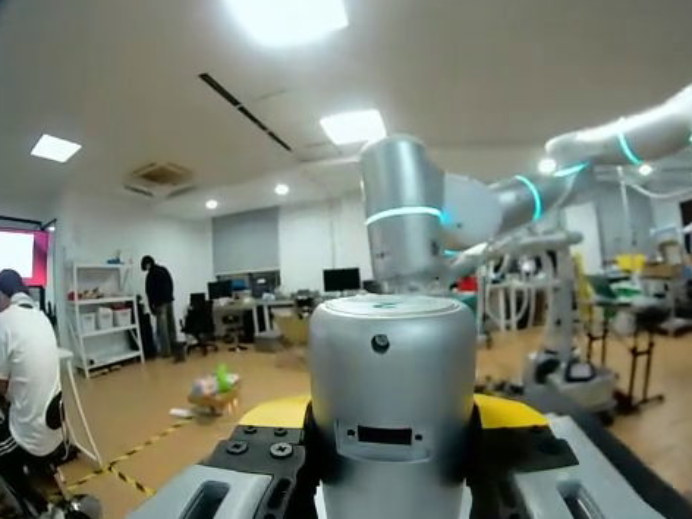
Of the two, pixel (525, 242) and the probe at (392, 400), the farther is pixel (525, 242).
The range from the camera to pixel (496, 98) is 243 centimetres.
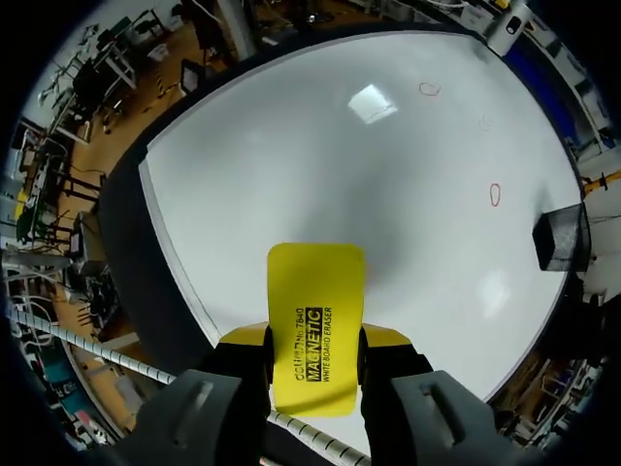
Of the two, pixel (190, 110) and pixel (484, 268), the farther is pixel (190, 110).
The range from the camera to pixel (203, 282) is 17 centimetres.
